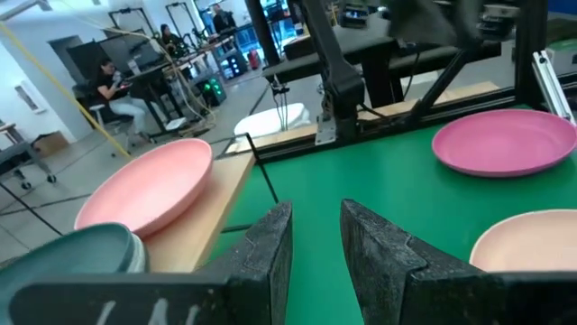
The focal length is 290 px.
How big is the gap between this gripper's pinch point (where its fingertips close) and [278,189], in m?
0.505

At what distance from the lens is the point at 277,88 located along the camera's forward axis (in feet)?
3.630

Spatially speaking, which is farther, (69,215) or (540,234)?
(69,215)

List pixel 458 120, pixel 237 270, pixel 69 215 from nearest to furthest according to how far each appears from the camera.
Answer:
pixel 237 270 → pixel 458 120 → pixel 69 215

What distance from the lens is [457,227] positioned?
385mm

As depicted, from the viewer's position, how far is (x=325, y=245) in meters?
0.438

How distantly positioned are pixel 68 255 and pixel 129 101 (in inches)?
154.30

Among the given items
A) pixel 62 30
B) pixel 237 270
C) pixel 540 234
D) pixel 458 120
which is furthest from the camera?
pixel 62 30

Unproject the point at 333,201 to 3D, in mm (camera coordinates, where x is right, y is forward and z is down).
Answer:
(75, 519, 65)

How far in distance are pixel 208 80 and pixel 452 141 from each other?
168.48 inches

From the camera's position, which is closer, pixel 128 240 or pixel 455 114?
pixel 128 240

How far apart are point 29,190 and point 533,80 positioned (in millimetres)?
5209

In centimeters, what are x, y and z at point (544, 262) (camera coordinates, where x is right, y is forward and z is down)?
(27.1, 30.8, 10.3)

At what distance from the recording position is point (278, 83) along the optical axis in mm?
1076

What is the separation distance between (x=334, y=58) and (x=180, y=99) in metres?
3.884

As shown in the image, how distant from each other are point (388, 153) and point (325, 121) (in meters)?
0.227

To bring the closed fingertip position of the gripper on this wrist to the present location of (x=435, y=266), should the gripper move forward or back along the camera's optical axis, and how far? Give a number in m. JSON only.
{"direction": "back", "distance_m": 0.051}

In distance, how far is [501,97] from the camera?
0.616 metres

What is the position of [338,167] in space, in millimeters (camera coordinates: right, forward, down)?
(98, 604, 4)

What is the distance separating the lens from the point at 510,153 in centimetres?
46.5

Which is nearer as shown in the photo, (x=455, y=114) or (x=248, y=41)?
(x=455, y=114)

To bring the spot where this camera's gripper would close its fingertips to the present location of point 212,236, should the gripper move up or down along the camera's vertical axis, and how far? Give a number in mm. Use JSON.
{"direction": "down", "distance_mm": 57}

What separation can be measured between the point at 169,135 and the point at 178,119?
0.836 ft

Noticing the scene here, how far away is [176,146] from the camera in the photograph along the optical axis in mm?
445

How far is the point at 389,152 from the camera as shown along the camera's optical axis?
1.937 ft

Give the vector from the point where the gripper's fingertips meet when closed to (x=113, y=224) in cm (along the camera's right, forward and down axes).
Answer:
(-18.4, 17.3, 3.9)

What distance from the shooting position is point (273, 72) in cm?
101.9
